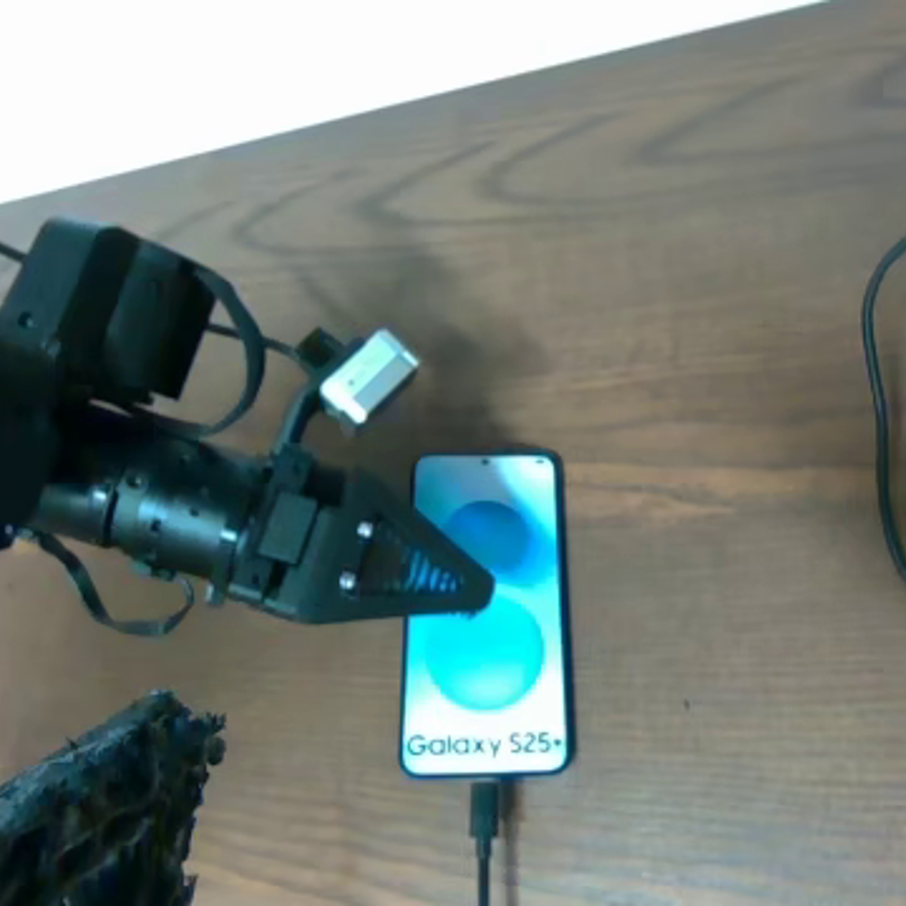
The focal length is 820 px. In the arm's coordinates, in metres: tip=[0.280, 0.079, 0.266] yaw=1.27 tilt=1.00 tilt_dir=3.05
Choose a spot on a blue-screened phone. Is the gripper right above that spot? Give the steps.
Blue-screened phone: pixel (486, 713)
Spot straight below the gripper: (766, 878)
Offset right in the image ≈ -0.115 m
Offset up in the image ≈ 0.068 m
Image right, in the arm's axes = (cos(yaw), sin(yaw)) = (cos(1.27), sin(1.27)) = (0.296, 0.955)
Image up, in the arm's axes = (-sin(yaw), cos(yaw)) = (-0.955, 0.296)
Move = offset right * image right + offset up * image up = -0.115 * (0.296, 0.955) + 0.068 * (-0.955, 0.296) = (-0.099, -0.090) m
Target = tip + move = (0.280, 0.079) + (-0.099, -0.090) = (0.181, -0.011) m
Distance to move = sqrt((-0.099)^2 + (-0.090)^2) = 0.134 m
Lined up (within 0.02 m)? 0.134 >= 0.02, so no
